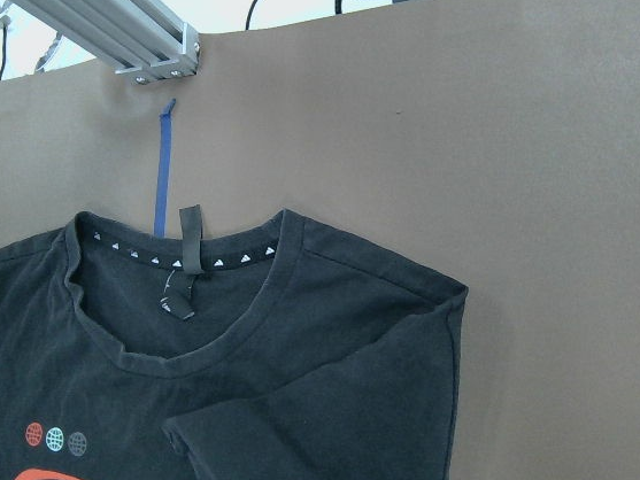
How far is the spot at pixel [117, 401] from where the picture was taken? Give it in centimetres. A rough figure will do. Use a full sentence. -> Seen from the camera, the spot at pixel [117, 401] lies at a depth of 39 cm.
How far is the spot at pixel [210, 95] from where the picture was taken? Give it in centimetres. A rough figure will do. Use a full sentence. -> Seen from the camera, the spot at pixel [210, 95] lies at a depth of 41 cm.
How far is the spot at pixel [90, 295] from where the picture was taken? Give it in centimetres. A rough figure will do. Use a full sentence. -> Seen from the camera, the spot at pixel [90, 295] lies at a depth of 42 cm.
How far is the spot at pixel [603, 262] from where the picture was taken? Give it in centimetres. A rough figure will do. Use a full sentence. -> Seen from the camera, the spot at pixel [603, 262] lies at a depth of 30 cm.
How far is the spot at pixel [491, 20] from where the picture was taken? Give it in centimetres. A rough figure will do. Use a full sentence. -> Seen from the camera, the spot at pixel [491, 20] lies at a depth of 35 cm.
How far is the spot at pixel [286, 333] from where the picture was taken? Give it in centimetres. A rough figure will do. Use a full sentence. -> Seen from the camera, the spot at pixel [286, 333] lies at a depth of 35 cm.
